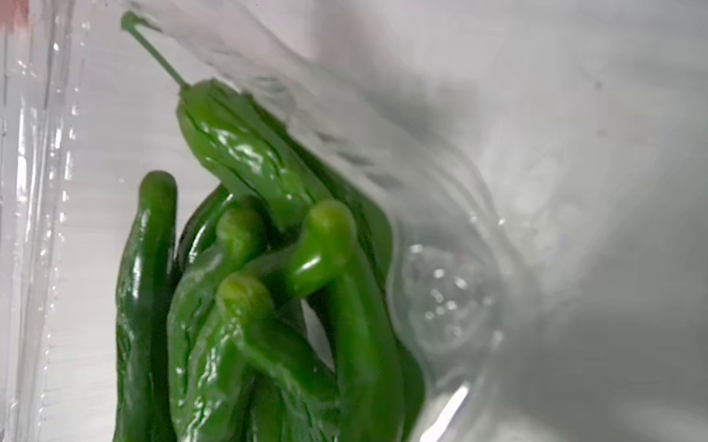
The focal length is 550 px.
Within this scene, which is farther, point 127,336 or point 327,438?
point 127,336

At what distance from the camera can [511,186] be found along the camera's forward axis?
0.112 meters

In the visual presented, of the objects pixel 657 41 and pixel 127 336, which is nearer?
pixel 657 41

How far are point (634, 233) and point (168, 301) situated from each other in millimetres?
97

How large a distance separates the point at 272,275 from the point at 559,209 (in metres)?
0.056

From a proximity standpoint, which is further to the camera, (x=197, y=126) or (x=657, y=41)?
(x=197, y=126)

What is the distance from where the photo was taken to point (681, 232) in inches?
3.58

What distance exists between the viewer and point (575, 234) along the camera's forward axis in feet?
0.339

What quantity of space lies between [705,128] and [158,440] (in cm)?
12.3

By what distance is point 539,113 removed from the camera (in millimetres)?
108

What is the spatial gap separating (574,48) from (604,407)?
0.208ft

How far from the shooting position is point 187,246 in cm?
12.6

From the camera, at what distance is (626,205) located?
9.7cm

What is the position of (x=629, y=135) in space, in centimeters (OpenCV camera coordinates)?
(4.9, -1.4, 9.6)

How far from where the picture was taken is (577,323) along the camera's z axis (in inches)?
4.08

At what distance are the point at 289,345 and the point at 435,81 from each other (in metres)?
0.064

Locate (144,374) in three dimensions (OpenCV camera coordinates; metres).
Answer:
(-0.047, 0.033, 0.123)

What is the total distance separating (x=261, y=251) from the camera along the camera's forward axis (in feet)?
0.361

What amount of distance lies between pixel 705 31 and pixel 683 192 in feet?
0.079

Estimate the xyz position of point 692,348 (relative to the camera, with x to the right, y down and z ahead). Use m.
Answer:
(0.058, 0.020, 0.090)

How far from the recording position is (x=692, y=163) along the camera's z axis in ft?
0.294
